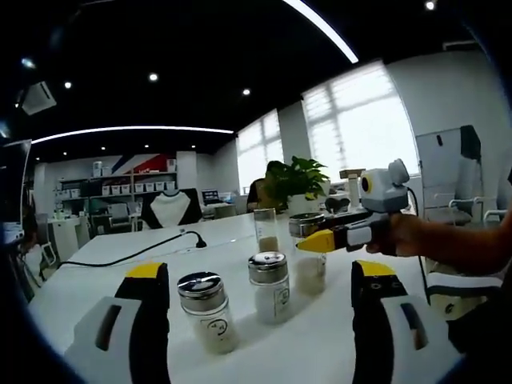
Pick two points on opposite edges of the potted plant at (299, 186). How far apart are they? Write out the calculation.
Real size ~ 37.2 cm
Endpoints: (266, 181), (323, 190)
Size in the image = sqrt((323 - 266)**2 + (190 - 181)**2) = 58 px
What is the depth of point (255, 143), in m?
3.946
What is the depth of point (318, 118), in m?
2.584
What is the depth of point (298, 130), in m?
2.898
